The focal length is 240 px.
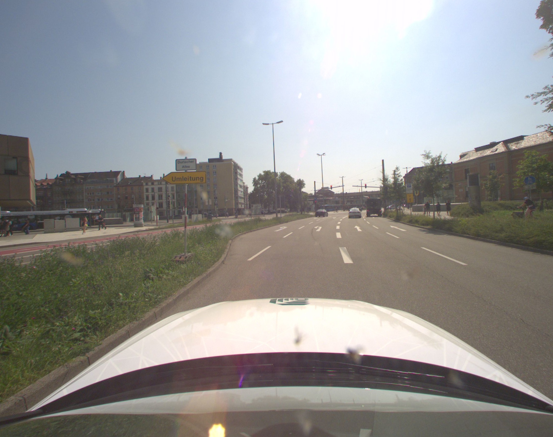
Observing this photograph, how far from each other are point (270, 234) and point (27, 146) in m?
19.9

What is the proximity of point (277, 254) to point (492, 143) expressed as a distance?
66.2m

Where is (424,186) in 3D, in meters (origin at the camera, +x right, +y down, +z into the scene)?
(10.54, -2.27, 16.40)

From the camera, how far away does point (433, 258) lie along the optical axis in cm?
684

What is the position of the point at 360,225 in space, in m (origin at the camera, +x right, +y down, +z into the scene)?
(7.31, 0.60, 20.47)

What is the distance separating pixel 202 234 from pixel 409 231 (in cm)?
1241

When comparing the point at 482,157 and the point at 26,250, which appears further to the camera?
the point at 482,157

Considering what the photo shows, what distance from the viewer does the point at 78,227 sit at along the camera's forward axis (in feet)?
90.1

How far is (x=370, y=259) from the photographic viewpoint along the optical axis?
23.4 ft

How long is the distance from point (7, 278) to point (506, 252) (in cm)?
1242

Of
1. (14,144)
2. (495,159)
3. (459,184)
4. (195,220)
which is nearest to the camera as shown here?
(14,144)

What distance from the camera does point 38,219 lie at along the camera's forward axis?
37570mm

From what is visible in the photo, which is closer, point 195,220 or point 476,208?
point 476,208

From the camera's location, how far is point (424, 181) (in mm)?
16541

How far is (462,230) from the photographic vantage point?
38.7 feet

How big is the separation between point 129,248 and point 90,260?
1.71 meters

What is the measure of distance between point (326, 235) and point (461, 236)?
6692 mm

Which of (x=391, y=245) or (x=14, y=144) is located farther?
(x=14, y=144)

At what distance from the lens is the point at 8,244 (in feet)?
50.3

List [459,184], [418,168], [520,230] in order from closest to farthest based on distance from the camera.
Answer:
[520,230] < [418,168] < [459,184]

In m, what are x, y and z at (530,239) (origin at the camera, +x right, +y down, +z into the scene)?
(8.29, 0.68, 7.46)

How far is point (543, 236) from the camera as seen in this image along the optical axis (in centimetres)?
726

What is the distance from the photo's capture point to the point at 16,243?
16.1m
